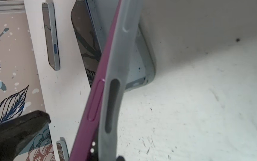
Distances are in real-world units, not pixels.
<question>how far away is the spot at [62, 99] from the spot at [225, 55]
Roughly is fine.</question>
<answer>Around 43cm</answer>
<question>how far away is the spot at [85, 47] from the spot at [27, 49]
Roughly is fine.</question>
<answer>Around 62cm</answer>
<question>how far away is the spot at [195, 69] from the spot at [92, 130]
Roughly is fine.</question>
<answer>Around 9cm</answer>
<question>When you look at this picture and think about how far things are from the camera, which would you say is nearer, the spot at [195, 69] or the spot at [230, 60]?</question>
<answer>The spot at [230, 60]</answer>
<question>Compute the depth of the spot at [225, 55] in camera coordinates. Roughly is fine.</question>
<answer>Around 13cm</answer>
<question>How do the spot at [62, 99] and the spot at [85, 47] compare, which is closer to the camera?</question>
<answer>The spot at [85, 47]</answer>
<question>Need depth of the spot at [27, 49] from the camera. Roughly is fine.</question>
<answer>Around 80cm</answer>
